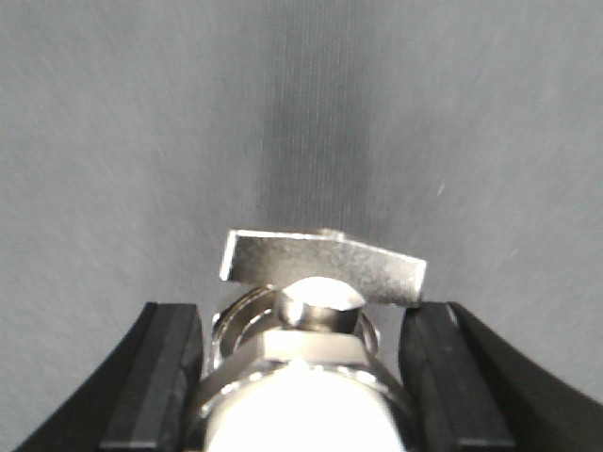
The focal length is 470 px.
sensor-to-point (93,317) distance: 26.1 cm
point (529,437)-to-point (321,120) depth gap: 19.5 cm
viewer distance to point (449,240): 25.6 cm
point (592,363) to point (588,51) dist: 17.4 cm
point (592,363) distance from viewpoint: 25.2 cm
sensor-to-point (588,51) distance: 26.8 cm
camera range to point (37,31): 27.2 cm
